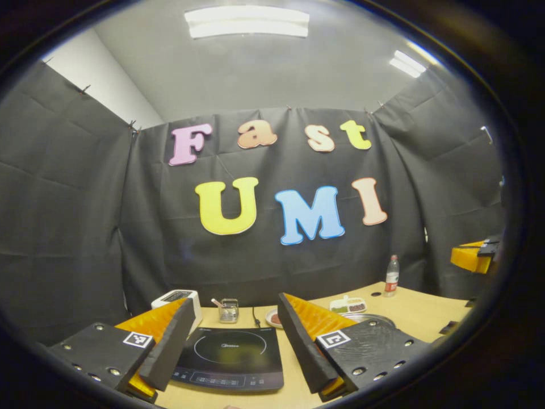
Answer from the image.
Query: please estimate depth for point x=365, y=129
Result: 125.2 cm
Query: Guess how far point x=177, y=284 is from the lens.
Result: 83.1 cm
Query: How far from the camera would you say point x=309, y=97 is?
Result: 231.3 cm
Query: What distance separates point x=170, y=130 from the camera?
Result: 113.4 cm
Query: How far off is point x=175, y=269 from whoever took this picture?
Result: 85.2 cm
